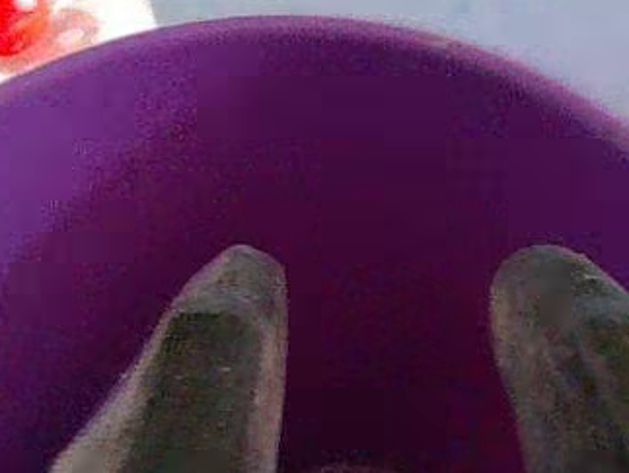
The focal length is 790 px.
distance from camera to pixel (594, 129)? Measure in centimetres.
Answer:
19.7 centimetres
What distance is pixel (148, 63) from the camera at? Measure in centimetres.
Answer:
23.5 centimetres
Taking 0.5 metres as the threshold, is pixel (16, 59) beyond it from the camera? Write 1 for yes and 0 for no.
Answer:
1
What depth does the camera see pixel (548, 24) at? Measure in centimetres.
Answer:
28.8 centimetres
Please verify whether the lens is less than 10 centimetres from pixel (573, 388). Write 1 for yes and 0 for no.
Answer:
1
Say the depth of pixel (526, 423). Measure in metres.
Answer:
0.086 metres
